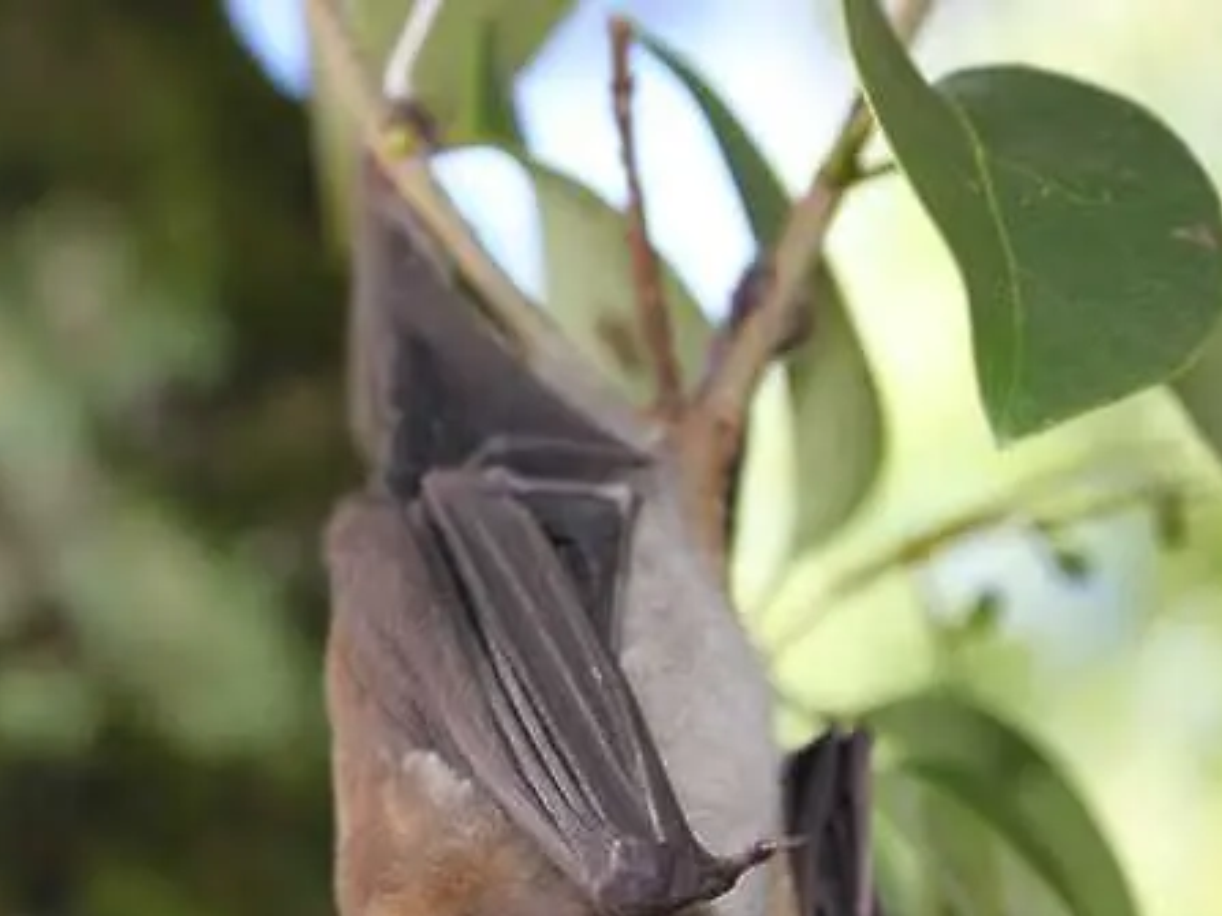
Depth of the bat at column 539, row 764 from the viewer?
41.3 cm
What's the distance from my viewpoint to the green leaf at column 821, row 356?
46.6 cm
